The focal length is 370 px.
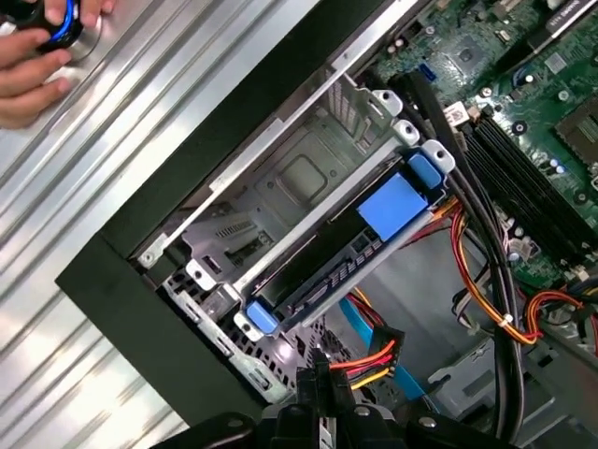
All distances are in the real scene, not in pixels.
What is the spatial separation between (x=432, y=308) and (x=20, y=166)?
41.6 cm

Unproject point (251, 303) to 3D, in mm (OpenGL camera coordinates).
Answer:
(-23, -37, -181)

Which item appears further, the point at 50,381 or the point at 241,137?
the point at 50,381

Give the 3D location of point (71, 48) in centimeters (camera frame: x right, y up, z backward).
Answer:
(-21.0, 16.7, -33.7)

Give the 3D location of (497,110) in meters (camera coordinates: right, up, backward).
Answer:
(0.159, 0.094, -0.293)

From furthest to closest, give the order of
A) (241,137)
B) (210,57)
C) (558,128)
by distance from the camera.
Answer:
(210,57) → (558,128) → (241,137)

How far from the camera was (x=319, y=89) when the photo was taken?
0.159m

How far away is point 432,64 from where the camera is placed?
29.4 cm

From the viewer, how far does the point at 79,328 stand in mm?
373

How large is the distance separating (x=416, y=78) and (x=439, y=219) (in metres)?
0.096

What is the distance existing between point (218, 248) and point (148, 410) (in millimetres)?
257

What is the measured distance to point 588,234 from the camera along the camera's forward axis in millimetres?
291

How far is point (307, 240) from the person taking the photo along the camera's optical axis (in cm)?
18.2

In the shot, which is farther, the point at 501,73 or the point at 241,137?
the point at 501,73

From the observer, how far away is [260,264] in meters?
0.185

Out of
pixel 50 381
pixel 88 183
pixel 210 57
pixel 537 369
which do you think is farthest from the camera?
pixel 50 381

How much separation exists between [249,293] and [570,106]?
0.290 meters

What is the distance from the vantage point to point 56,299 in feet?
1.220

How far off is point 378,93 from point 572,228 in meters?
0.229

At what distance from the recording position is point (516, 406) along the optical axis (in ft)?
0.699

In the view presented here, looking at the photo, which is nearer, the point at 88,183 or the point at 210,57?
the point at 210,57

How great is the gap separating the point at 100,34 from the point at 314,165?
0.763ft

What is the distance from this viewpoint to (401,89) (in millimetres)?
259
